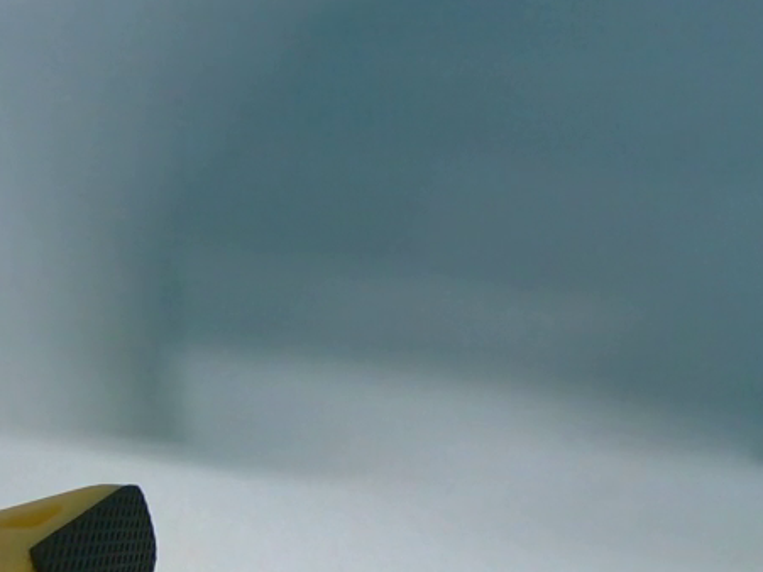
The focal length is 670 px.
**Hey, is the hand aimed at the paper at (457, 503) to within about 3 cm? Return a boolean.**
True

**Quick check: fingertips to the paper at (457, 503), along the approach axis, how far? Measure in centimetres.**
1.3 cm.

